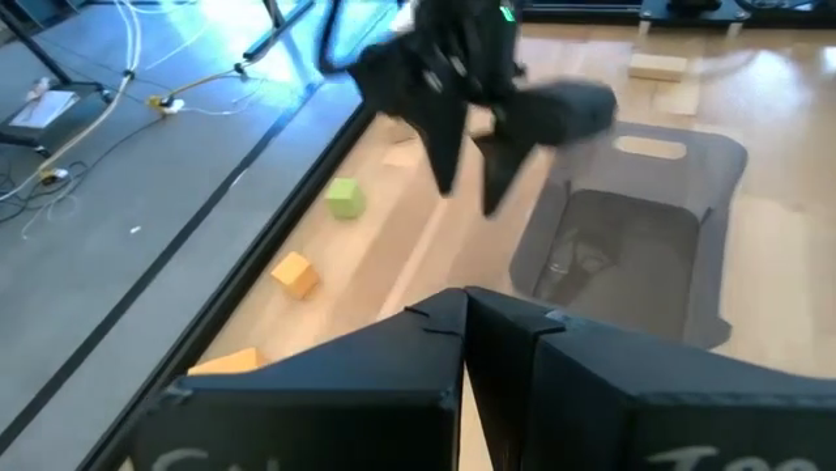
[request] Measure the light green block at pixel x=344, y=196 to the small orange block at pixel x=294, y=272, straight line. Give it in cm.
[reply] 10.1 cm
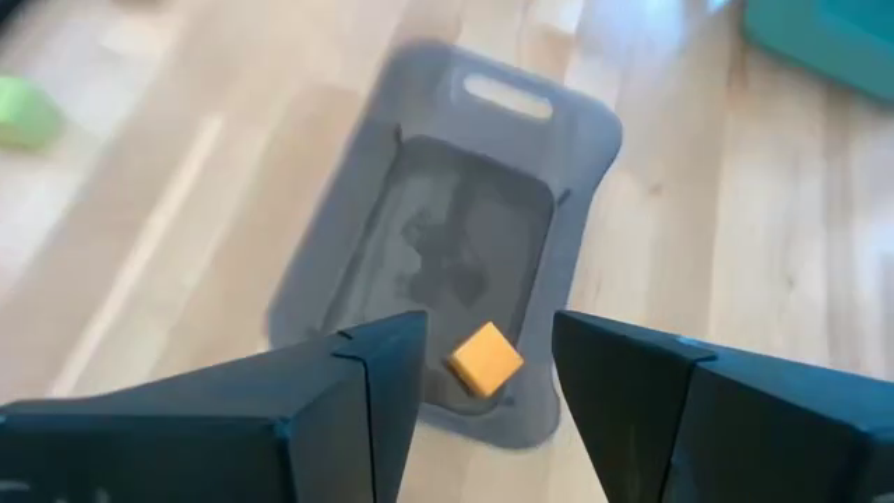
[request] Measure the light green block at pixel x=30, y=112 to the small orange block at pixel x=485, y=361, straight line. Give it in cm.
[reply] 31.7 cm
